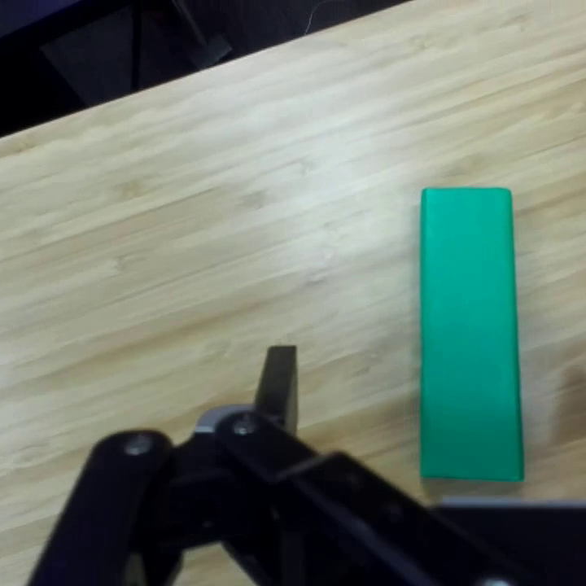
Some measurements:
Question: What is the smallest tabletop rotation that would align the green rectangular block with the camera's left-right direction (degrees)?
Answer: 87 deg

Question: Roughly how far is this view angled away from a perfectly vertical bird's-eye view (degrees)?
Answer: 17 deg

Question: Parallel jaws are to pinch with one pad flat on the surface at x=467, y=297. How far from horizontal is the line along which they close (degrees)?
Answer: 88 deg

